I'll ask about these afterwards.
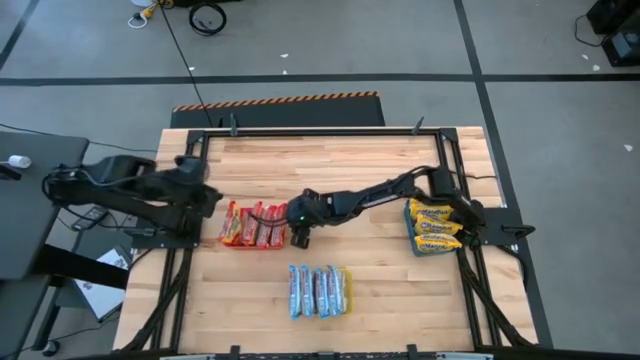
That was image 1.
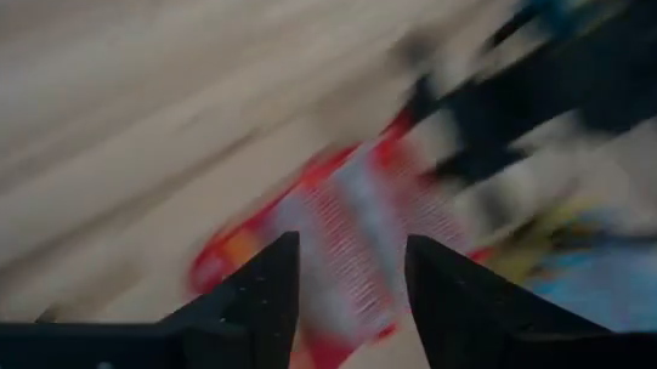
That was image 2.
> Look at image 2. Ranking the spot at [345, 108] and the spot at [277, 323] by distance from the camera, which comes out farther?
the spot at [345, 108]
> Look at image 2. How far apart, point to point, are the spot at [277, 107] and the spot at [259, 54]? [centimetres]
6 centimetres
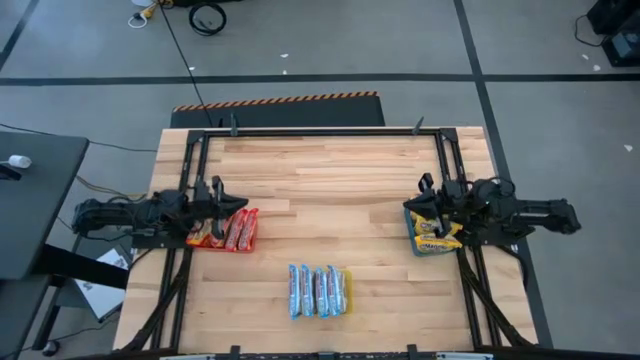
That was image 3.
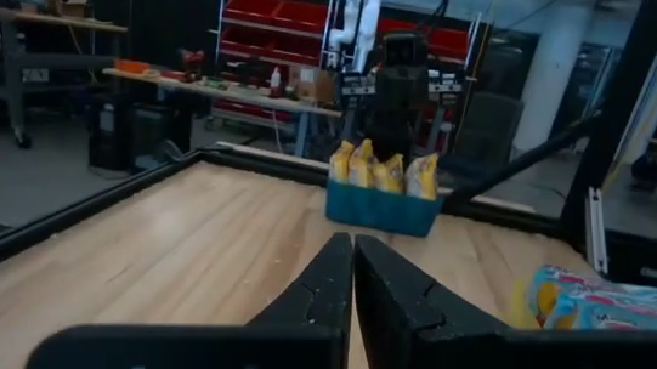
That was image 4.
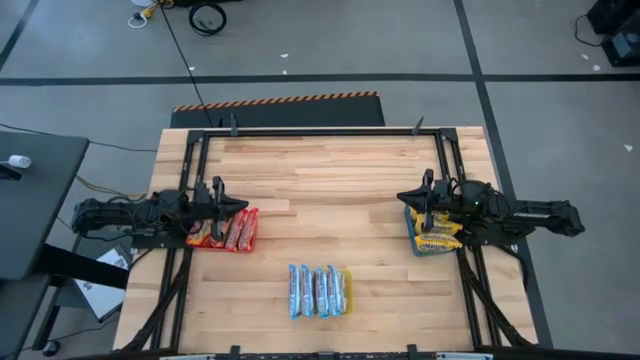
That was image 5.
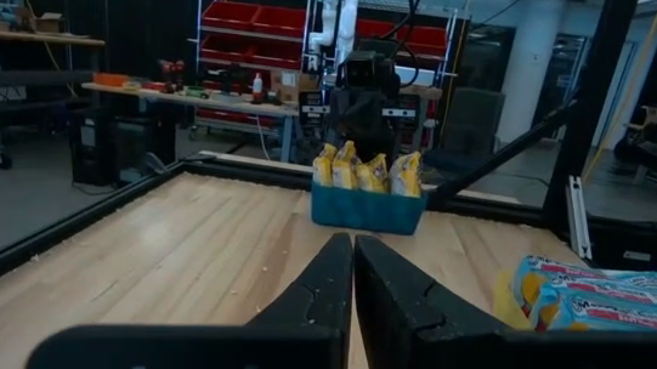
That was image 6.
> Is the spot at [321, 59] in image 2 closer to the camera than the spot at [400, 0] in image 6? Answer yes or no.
yes
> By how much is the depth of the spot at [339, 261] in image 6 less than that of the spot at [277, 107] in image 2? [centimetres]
30 centimetres
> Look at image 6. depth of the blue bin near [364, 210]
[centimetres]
62 centimetres
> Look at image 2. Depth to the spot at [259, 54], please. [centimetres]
39 centimetres
